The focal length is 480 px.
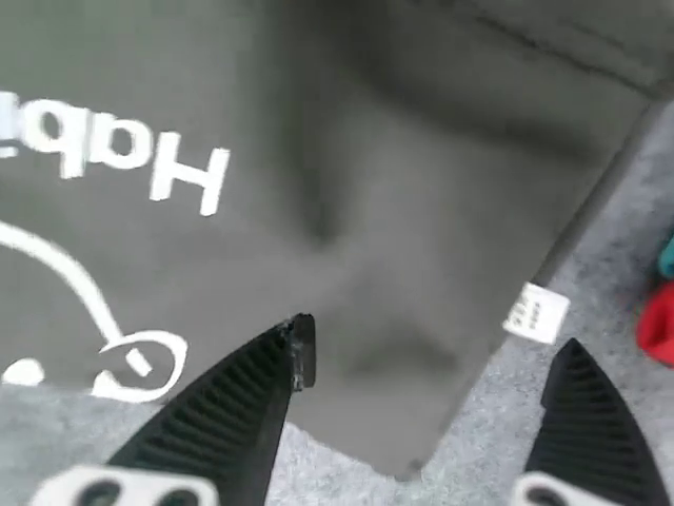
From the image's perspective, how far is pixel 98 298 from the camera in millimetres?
172

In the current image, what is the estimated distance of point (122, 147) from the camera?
0.467ft

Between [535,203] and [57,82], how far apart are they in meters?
0.144

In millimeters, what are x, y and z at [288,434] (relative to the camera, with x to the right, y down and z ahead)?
(-20, 81, 208)

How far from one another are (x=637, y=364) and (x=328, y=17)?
168mm

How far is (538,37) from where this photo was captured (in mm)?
124

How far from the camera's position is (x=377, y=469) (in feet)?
0.718

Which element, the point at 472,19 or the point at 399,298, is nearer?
the point at 472,19

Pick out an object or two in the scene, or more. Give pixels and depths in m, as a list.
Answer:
- white tag (534, 310): 0.170 m
- dark shirt (348, 190): 0.147 m

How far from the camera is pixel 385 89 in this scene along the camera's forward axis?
0.132 m

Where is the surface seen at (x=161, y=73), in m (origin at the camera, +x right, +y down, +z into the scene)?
(-0.047, -0.048, 0.131)

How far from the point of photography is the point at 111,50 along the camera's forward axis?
129mm

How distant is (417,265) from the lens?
161 mm

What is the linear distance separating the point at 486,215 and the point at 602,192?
3.5 centimetres

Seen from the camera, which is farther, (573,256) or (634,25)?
(573,256)

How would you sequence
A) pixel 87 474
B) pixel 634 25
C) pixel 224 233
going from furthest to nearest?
pixel 224 233 → pixel 634 25 → pixel 87 474

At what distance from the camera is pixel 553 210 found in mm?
150

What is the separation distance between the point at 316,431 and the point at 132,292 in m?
0.097
